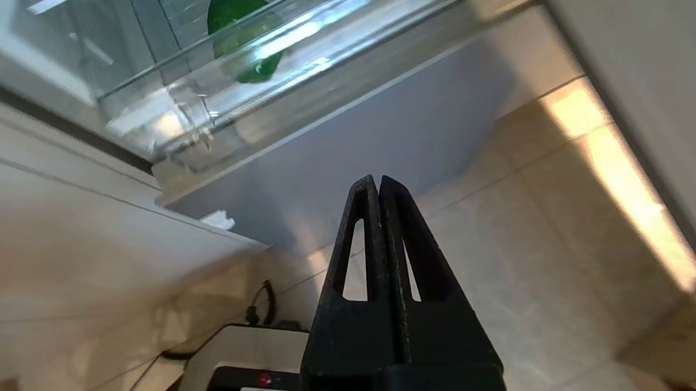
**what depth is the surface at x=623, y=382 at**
1056mm

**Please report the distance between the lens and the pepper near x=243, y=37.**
417mm

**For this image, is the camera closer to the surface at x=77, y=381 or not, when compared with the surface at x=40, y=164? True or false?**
False

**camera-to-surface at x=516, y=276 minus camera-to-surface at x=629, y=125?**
752mm

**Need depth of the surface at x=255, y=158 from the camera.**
495mm

